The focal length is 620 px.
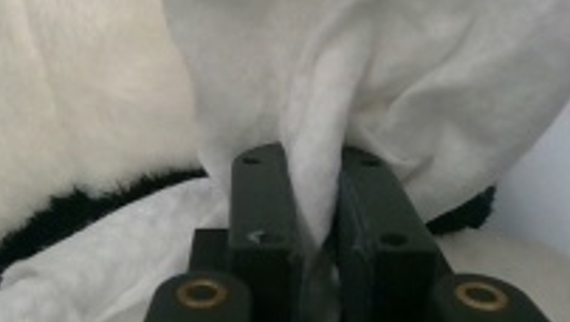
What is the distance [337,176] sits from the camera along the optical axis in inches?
3.96

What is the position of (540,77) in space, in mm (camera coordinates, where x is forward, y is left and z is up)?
(95, -38, 13)

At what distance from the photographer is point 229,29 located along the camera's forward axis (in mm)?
101

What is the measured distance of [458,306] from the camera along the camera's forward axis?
69mm

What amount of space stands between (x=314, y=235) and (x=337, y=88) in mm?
24

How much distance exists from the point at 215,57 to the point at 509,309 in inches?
2.39

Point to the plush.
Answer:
(40, 35)

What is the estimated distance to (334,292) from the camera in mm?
92

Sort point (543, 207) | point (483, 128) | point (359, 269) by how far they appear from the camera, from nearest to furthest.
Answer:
point (359, 269) < point (483, 128) < point (543, 207)

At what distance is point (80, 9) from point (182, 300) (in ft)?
0.332

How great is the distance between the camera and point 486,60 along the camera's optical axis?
0.094m

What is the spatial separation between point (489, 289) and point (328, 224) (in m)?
0.030

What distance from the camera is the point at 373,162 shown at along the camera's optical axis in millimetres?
103

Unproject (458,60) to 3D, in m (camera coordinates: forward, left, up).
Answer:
(0.096, -0.027, 0.015)

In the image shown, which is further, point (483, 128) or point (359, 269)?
point (483, 128)

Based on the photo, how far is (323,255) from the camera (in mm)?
95

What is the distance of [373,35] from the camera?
0.099m

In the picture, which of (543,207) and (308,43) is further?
(543,207)
